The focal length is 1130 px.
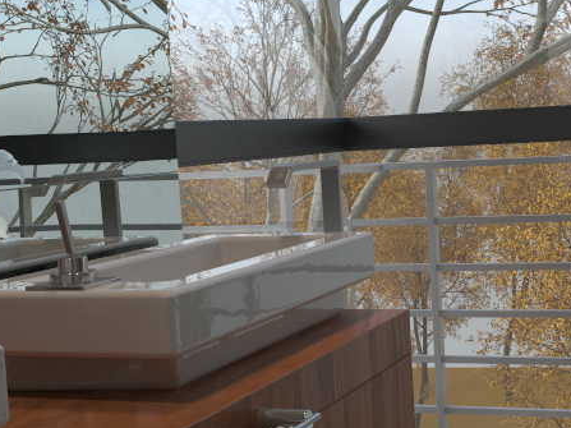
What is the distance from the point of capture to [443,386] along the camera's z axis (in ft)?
24.6

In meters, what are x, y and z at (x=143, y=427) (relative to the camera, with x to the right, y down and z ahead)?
(-0.17, 0.25, 1.36)

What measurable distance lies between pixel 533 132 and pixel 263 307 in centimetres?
149

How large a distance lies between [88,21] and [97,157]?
0.76 feet

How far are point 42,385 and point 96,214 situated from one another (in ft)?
1.57

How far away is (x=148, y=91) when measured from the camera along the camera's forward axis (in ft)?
7.15

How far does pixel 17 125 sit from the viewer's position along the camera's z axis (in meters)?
1.80

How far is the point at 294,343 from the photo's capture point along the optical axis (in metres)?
1.84

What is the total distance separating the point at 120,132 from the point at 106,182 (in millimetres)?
104

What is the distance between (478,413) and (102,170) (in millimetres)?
5663

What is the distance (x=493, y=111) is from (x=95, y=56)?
4.38ft

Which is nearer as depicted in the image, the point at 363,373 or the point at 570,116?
the point at 363,373

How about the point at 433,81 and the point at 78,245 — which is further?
the point at 433,81

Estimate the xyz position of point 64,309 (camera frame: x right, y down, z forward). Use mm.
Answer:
(-285, 124, 1502)

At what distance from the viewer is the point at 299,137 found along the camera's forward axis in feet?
9.40

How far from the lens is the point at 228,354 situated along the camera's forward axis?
1.68 meters

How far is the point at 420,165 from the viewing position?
7804 mm

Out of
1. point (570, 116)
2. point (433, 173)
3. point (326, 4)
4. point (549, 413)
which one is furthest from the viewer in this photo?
point (326, 4)

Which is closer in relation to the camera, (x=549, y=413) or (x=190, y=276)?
(x=190, y=276)

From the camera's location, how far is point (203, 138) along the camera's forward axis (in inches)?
95.1

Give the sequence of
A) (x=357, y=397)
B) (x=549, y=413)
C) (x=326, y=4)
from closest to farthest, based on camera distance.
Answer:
1. (x=357, y=397)
2. (x=549, y=413)
3. (x=326, y=4)

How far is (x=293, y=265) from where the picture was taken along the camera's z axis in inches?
70.0

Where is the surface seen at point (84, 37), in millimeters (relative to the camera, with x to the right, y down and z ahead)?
(-337, -298, 1965)
